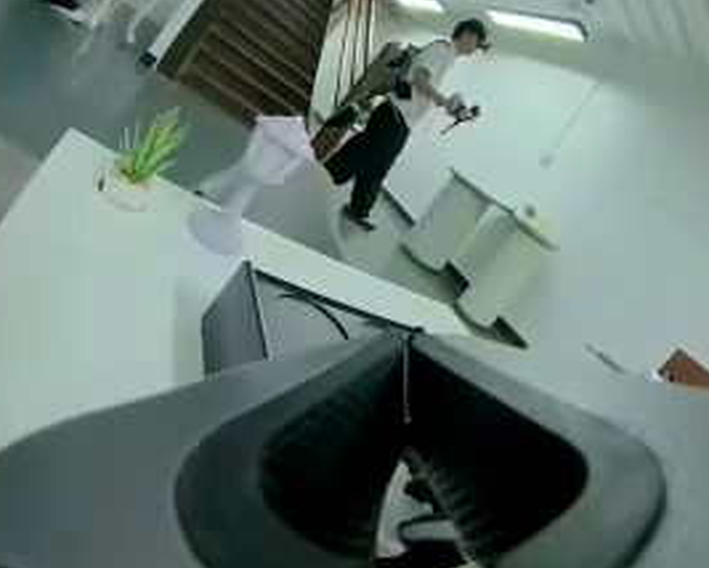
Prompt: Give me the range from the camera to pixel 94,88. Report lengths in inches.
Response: 68.6 in.

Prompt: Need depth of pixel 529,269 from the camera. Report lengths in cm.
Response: 269.1 cm.

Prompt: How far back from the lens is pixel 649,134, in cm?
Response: 229.0 cm.

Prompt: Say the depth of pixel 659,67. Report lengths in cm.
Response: 224.1 cm.

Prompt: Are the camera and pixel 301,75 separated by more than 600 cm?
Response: No.

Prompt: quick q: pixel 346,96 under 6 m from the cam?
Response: Yes.

